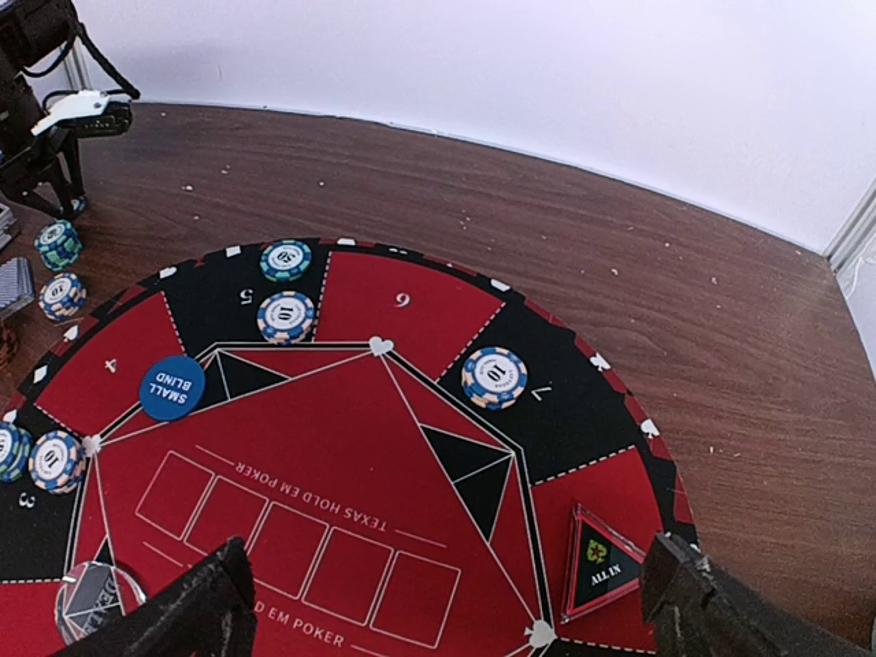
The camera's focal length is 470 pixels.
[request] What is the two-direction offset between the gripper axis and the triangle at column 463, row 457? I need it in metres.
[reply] 0.009 metres right / 0.090 metres down
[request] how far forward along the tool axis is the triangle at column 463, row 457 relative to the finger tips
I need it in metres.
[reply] Around 0.148 metres
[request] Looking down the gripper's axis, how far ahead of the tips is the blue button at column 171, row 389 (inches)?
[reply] Around 6.4 inches
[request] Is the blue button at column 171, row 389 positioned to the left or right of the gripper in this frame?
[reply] Left
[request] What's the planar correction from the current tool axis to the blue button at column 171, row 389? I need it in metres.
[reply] 0.179 metres left / 0.057 metres down
